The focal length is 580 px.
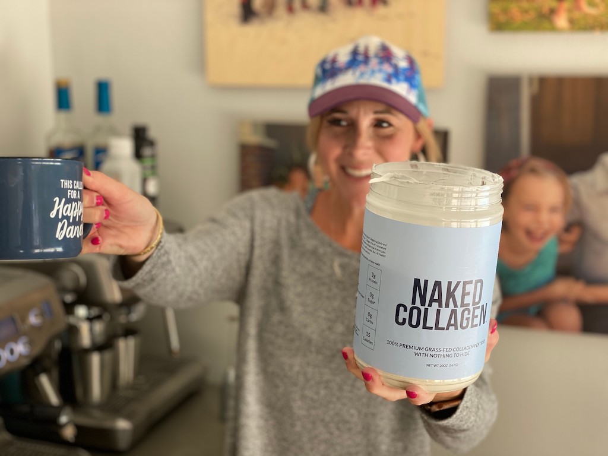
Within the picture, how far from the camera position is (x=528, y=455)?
1.21 meters

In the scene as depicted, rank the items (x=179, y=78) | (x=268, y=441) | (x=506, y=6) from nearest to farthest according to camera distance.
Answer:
(x=268, y=441) < (x=506, y=6) < (x=179, y=78)

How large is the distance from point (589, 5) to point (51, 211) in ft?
3.21

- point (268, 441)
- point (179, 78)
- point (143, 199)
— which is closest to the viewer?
point (143, 199)

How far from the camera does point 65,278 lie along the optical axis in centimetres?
107

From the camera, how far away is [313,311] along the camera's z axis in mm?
863

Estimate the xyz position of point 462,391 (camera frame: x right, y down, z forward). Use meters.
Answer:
(0.17, 0.18, 0.62)

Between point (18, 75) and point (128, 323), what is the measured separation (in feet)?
2.10

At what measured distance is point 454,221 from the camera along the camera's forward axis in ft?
1.54

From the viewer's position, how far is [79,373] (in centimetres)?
112

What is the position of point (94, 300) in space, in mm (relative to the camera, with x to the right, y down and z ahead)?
(-396, 137, 1089)

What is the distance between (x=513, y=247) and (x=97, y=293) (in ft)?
2.63

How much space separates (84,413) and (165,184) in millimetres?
554

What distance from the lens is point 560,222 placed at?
1.10 metres

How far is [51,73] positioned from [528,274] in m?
1.21

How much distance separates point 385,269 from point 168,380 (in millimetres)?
900

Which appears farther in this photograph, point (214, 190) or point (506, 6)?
point (214, 190)

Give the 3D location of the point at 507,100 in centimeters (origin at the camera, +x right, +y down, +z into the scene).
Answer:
(39, -24, 110)

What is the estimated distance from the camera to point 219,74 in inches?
50.6

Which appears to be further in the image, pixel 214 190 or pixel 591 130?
pixel 214 190

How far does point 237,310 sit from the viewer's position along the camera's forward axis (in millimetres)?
1389

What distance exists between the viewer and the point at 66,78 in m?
1.44
